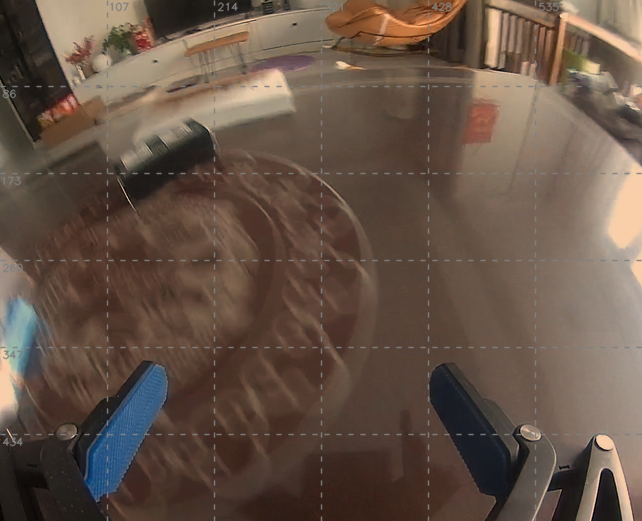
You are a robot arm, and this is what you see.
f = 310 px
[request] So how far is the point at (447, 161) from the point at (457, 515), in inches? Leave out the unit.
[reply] 10.7
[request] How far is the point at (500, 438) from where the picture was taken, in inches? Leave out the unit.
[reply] 2.5
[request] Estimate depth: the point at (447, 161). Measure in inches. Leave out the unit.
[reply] 10.4
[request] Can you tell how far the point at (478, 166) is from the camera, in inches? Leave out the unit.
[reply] 10.2
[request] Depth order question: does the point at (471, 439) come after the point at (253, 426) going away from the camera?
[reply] no
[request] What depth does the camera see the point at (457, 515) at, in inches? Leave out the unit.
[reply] 4.1
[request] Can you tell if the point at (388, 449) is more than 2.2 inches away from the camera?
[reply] yes
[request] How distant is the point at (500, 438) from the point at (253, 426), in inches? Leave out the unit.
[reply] 4.8
